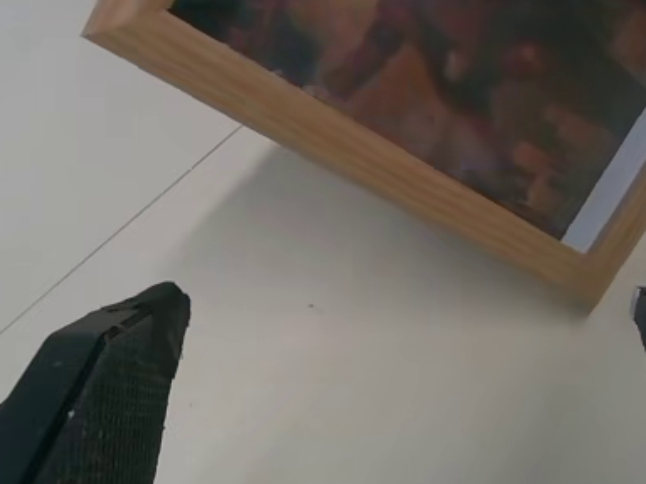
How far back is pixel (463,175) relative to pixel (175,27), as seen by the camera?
Close to 35 millimeters.
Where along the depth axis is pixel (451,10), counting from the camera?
Its depth is about 180 millimeters.
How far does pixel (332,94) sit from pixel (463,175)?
That's roughly 47 millimeters.
